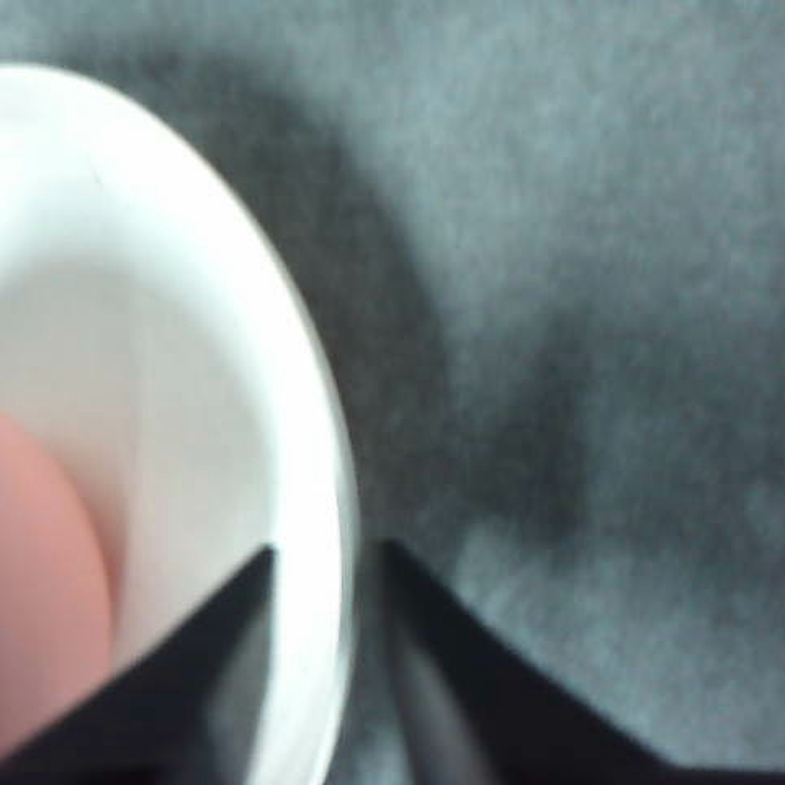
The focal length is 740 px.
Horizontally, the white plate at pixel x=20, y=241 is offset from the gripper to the left.
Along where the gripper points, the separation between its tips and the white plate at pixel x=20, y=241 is 0.065 meters.
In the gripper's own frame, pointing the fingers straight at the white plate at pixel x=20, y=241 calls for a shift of 0.070 meters left and 0.043 meters up.
